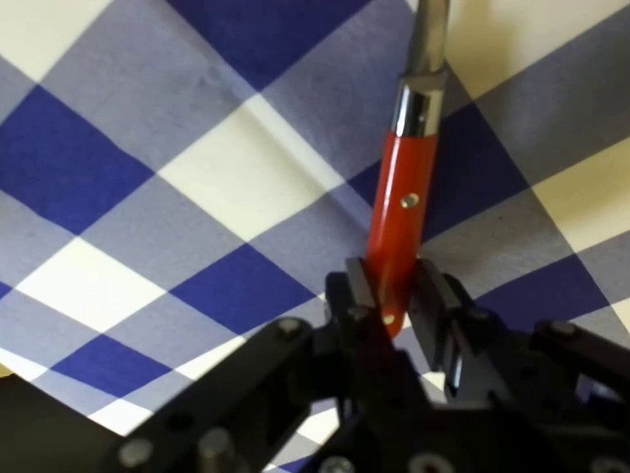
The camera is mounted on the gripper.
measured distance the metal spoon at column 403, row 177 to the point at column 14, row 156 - 12 cm
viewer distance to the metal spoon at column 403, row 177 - 14 cm
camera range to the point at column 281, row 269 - 19 cm
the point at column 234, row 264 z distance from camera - 19 cm
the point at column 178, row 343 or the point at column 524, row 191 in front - the point at column 524, row 191
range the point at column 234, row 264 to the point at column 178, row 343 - 6 cm
